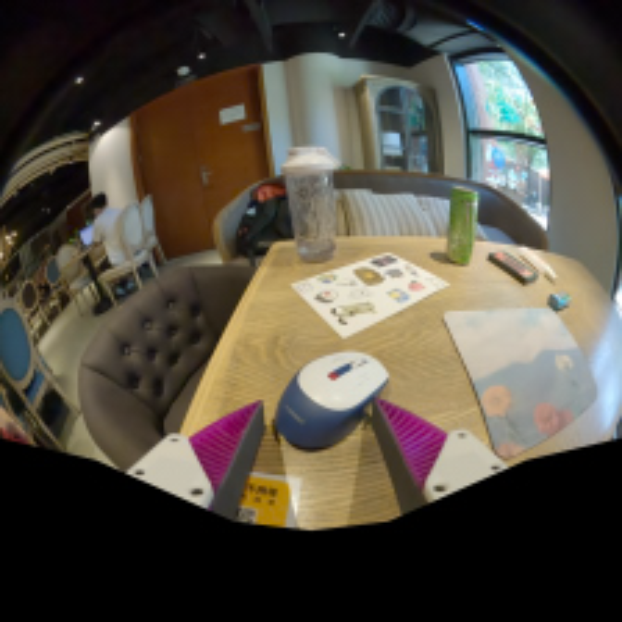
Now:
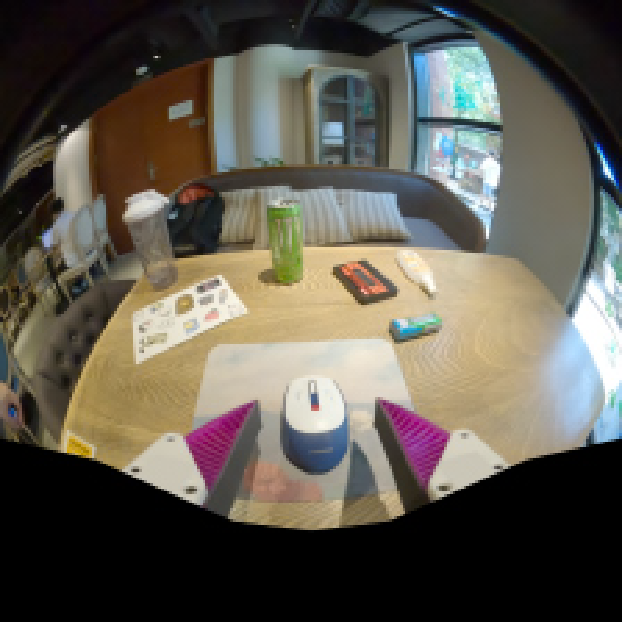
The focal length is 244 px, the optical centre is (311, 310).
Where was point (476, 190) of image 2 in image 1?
[530, 200]
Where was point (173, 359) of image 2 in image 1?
[401, 328]
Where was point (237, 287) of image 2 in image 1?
[418, 264]
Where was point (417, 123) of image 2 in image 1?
[469, 134]
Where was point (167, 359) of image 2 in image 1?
[393, 329]
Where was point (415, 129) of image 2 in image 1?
[467, 140]
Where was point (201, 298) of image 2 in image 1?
[387, 271]
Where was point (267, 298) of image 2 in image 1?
[455, 274]
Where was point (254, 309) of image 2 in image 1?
[452, 283]
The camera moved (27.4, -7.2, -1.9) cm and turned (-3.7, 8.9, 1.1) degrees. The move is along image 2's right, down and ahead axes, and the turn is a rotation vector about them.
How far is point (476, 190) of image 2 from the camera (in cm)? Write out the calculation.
In image 1: (530, 200)
Lens distortion: too large to triangulate
Depth ≈ 129.7 cm
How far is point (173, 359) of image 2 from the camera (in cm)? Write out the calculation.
In image 1: (401, 328)
Lens distortion: too large to triangulate
Depth ≈ 31.8 cm
